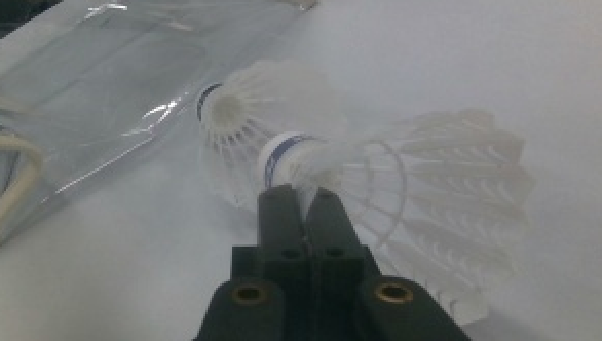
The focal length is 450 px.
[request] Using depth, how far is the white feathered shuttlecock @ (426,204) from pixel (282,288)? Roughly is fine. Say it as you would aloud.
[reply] Seven centimetres.
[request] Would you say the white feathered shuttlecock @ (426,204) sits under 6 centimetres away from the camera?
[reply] No.
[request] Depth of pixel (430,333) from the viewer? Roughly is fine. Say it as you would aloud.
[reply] Six centimetres.
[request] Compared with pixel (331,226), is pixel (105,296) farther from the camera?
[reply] Yes.
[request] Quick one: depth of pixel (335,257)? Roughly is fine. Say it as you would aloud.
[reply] Eight centimetres.
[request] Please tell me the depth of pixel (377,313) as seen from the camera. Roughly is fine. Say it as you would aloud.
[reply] Seven centimetres.
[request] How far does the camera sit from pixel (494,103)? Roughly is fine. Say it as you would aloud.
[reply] Twenty centimetres.
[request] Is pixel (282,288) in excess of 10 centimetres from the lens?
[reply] No.
